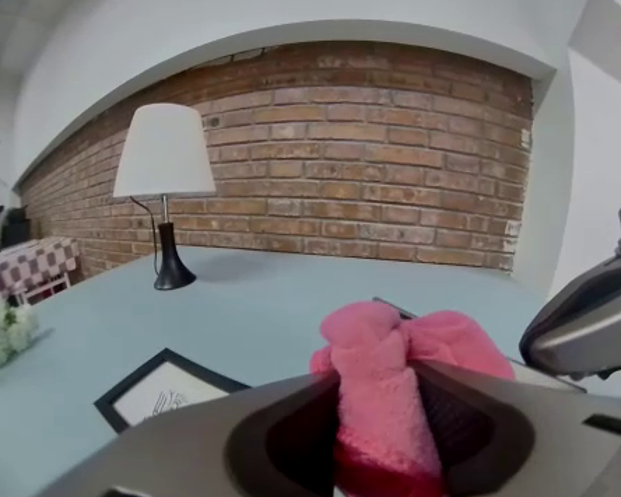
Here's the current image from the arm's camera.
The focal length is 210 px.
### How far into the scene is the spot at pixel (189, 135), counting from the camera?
381 mm

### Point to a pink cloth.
(428, 339)

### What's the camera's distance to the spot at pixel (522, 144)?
413 mm

